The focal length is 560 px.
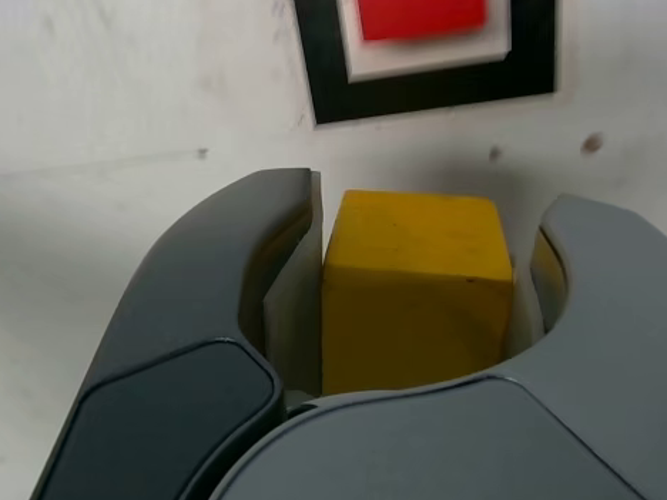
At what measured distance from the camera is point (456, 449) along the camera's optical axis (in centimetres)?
6.0

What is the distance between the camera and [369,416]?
0.210ft

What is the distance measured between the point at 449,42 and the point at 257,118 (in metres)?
0.083

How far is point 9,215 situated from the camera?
0.891 feet

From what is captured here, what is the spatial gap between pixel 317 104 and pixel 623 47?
117 millimetres

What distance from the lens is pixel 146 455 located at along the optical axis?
0.210 ft

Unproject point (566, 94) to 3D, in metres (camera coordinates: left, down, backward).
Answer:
(-0.090, -0.060, -0.219)

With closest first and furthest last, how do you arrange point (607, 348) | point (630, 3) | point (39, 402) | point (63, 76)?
point (607, 348), point (630, 3), point (63, 76), point (39, 402)

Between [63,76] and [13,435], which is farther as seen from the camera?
[13,435]

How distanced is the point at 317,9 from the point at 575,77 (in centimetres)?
10.2

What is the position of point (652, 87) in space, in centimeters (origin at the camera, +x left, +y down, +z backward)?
(-12.1, -6.2, -21.6)

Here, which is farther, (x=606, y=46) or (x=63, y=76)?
(x=63, y=76)

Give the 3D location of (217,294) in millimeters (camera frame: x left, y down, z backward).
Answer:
(18, 7, -85)

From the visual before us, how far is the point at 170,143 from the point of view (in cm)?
24.6

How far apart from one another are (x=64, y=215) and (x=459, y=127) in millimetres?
192

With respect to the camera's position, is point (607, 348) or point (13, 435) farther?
point (13, 435)

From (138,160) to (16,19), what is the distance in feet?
0.247

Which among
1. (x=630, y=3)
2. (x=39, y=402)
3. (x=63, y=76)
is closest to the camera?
(x=630, y=3)

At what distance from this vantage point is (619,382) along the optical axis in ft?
0.220

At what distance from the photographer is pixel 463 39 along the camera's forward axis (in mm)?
209

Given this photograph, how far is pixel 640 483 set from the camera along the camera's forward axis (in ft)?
0.186

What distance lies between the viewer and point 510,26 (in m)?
0.206

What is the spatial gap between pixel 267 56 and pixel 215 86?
0.026m
